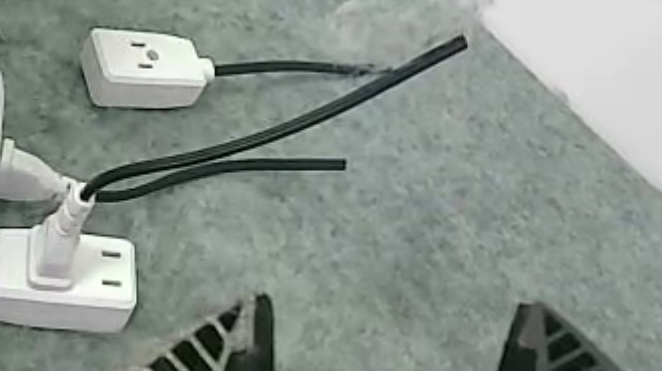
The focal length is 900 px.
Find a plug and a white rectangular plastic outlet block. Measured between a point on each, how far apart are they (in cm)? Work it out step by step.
Plug: at (133, 69), depth: about 38.1 cm
White rectangular plastic outlet block: at (97, 303), depth: about 30.6 cm
Offset across the image: about 8.8 cm
Depth offset = 38.1 - 30.6 = 7.5 cm
Total distance = sqrt(offset across the image^2 + depth offset^2) = sqrt(8.8^2 + 7.5^2) = 11.6 cm
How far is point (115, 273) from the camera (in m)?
0.315
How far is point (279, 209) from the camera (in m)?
0.403
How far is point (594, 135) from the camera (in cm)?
58.5
